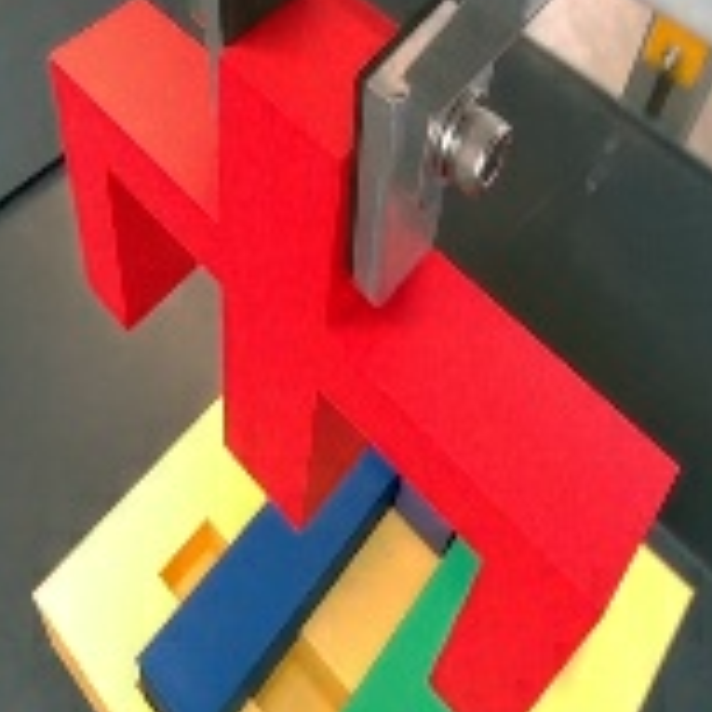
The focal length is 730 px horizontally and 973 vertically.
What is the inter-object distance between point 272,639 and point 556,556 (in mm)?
202

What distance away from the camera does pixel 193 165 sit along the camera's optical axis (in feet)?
0.533

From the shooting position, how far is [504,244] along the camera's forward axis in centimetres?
46.9

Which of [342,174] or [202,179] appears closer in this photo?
[342,174]

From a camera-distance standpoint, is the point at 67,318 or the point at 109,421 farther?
the point at 67,318

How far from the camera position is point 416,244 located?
135mm

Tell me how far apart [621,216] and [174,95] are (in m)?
0.308

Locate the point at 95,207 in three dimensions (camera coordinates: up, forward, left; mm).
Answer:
(31, 196, 73)

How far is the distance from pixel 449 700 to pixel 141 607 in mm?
198

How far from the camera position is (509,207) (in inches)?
17.91

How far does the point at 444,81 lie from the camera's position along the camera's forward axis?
0.111 metres

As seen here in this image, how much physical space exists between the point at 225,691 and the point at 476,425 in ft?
0.642

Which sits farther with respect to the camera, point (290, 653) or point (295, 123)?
point (290, 653)

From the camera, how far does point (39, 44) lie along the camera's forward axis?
20.19 inches

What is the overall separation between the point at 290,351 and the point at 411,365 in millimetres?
29

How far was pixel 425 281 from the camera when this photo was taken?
153mm

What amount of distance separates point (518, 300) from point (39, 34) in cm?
37.2

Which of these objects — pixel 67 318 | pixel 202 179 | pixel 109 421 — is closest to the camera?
pixel 202 179

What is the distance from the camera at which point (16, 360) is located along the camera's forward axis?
444mm

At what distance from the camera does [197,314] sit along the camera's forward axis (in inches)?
18.99

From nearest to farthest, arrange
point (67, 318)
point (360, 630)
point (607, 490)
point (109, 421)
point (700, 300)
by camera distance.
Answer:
point (607, 490) → point (360, 630) → point (700, 300) → point (109, 421) → point (67, 318)

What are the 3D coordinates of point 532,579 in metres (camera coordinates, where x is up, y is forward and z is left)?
(-0.030, 0.135, -0.032)

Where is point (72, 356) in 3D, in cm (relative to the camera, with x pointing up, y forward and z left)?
(0.0, 45.1, 18.3)
